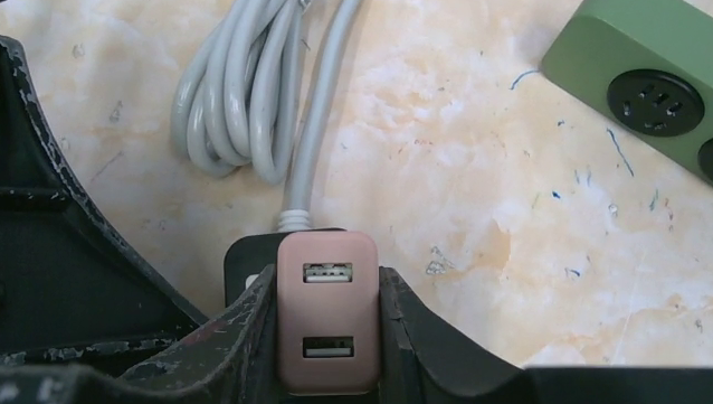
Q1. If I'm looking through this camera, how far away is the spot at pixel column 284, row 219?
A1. 0.199 m

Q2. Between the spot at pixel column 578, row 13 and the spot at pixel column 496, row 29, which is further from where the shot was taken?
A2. the spot at pixel column 496, row 29

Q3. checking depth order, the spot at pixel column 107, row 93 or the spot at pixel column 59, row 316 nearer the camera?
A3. the spot at pixel column 59, row 316

